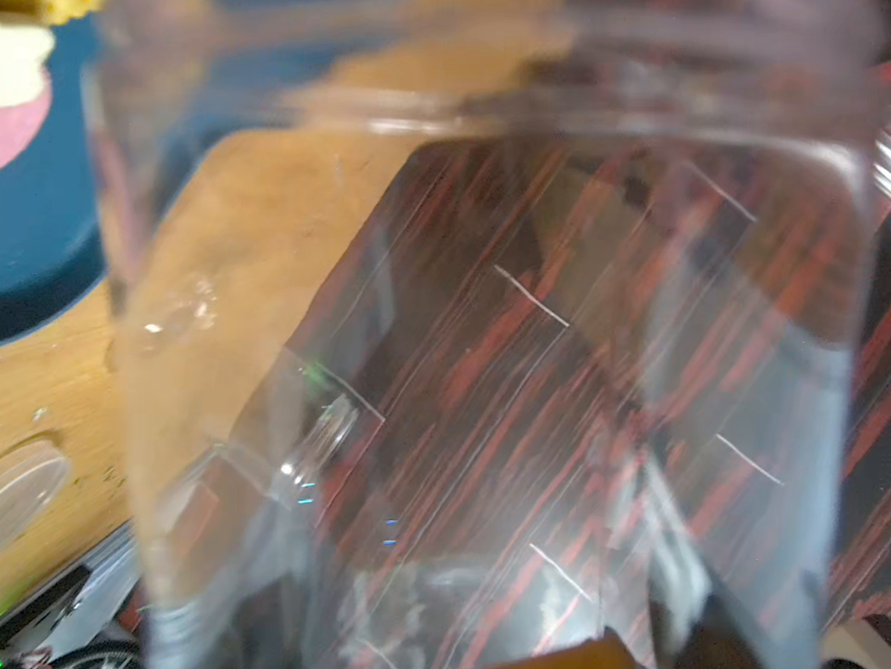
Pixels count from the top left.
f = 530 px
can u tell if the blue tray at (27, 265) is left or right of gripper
Left.
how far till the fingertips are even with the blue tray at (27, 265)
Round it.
About 10 centimeters.
